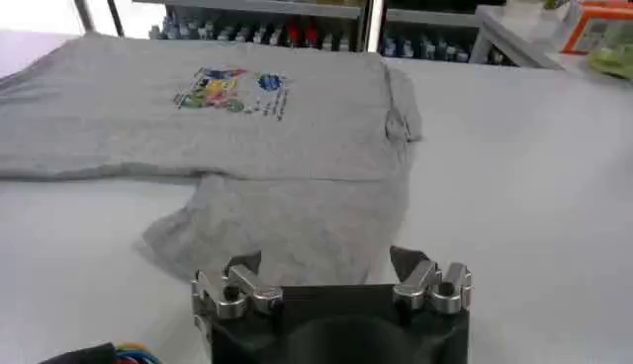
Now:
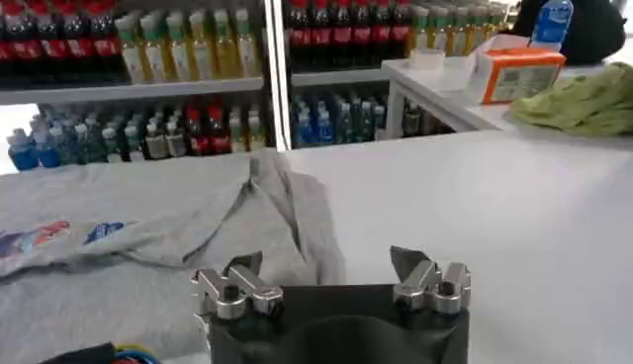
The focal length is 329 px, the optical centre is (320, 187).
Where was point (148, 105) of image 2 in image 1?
[254, 22]
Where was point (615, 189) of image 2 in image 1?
out of view
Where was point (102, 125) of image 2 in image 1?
[217, 32]
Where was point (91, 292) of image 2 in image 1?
[270, 102]
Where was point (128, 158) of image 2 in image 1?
hidden
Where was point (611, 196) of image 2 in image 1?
out of view
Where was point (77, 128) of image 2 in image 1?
[199, 31]
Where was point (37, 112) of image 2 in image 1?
[165, 14]
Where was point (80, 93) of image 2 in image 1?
[207, 0]
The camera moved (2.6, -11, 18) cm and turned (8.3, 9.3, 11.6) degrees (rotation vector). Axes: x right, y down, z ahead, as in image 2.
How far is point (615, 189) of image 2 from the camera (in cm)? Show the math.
Same point in image 1: out of view, so can't triangulate
Depth by eye ~ 37.8 cm
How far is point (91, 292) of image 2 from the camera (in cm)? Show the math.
Same point in image 1: (270, 102)
Lens distortion: small
Without the rotation = (270, 102) rotated by (-8.3, -9.3, -11.6) degrees = (204, 166)
Shift in y = 166 - 292 = -126 px
Pixels from centre = 166 - 187 = -21 px
Depth = (focal length * move down - pixels from centre * move ahead) / shift = (329 * (-11) - (-21) * 18) / (-126) = (-3619 - (-378)) / (-126) = -3241 / (-126) = 25.7 cm
